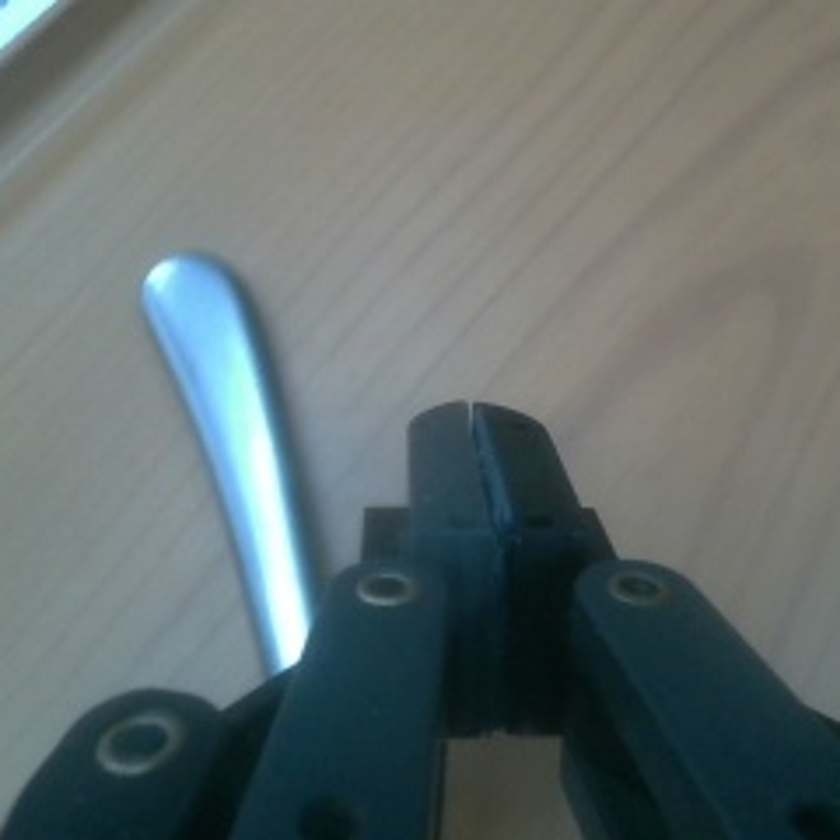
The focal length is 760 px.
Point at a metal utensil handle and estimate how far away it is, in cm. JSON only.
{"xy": [222, 400], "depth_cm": 12.8}
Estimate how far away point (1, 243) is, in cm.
14.1
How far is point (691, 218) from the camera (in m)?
0.143
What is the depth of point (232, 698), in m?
0.113
